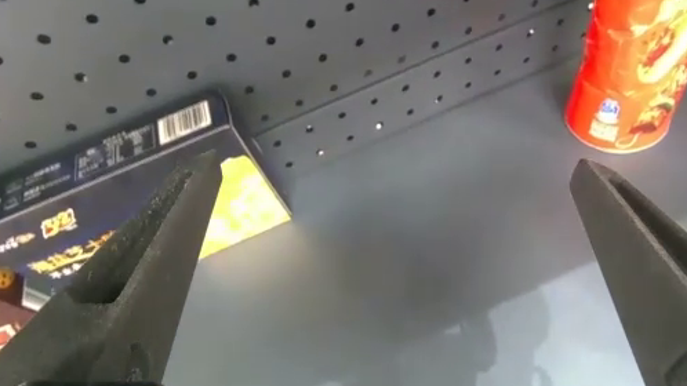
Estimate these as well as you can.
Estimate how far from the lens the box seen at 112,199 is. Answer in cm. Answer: 25.9 centimetres from the camera.
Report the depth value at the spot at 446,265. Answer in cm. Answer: About 28.6 centimetres from the camera.
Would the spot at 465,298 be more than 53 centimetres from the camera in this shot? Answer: No.
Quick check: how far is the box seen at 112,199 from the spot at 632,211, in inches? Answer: Estimated: 9.9 inches.
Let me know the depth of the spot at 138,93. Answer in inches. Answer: I'd say 10.3 inches.
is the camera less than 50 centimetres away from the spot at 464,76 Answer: Yes.
